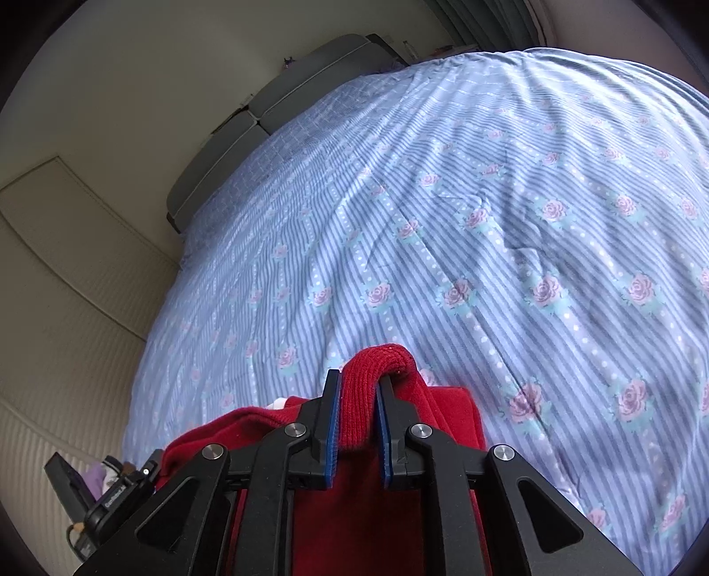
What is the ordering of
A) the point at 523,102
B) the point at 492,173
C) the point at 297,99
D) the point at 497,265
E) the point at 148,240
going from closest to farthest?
1. the point at 497,265
2. the point at 492,173
3. the point at 523,102
4. the point at 297,99
5. the point at 148,240

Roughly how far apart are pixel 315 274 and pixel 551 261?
217 mm

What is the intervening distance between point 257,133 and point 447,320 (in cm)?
170.3

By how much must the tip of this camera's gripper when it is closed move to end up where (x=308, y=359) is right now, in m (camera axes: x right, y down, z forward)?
(-0.044, 0.010, 0.100)

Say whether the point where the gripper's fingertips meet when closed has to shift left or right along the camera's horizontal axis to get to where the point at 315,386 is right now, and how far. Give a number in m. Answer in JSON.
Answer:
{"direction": "left", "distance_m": 0.035}

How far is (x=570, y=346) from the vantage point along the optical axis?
11.6cm

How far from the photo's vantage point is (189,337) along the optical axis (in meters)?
0.458

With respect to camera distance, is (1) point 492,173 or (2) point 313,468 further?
(1) point 492,173

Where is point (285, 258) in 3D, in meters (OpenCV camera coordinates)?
(-0.096, -0.062, 0.348)

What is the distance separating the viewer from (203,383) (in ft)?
1.067

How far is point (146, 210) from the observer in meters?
1.645

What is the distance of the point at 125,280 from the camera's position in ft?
4.673

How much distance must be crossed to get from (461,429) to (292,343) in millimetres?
175

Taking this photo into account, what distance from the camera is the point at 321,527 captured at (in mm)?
91

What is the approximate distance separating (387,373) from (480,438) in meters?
0.057

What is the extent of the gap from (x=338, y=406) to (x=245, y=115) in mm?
1881

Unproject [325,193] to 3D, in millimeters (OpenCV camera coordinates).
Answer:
(-47, -162, 374)

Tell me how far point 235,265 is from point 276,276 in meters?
0.197

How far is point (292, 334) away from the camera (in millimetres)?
253

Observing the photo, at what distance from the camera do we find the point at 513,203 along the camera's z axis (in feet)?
0.599

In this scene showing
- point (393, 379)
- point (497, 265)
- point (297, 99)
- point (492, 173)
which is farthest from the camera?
point (297, 99)

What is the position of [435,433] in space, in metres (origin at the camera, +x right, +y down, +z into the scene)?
(0.024, 0.040, 0.075)

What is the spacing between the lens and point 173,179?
1.581 m

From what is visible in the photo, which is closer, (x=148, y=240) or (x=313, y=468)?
(x=313, y=468)

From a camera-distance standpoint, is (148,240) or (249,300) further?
(148,240)

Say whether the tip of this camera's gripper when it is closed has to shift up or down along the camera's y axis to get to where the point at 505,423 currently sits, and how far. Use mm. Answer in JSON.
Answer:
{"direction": "down", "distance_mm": 27}

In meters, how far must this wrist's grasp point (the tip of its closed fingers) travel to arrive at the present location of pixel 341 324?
0.099
